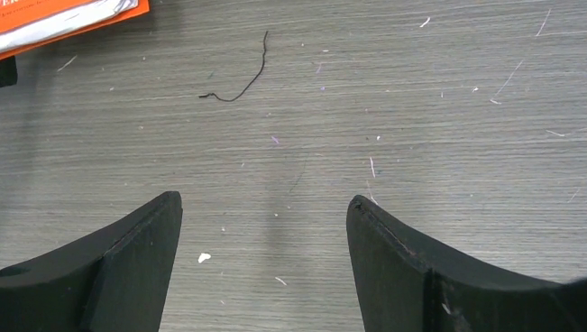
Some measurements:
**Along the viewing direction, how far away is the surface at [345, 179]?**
Somewhere near 0.32 m.

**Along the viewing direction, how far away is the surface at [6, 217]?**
Somewhere near 0.34 m.

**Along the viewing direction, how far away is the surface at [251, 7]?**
Somewhere near 0.36 m.

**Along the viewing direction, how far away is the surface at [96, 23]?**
Somewhere near 0.29 m.

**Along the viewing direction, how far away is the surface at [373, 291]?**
Somewhere near 0.11 m.

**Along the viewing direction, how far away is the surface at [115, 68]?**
Somewhere near 0.36 m.

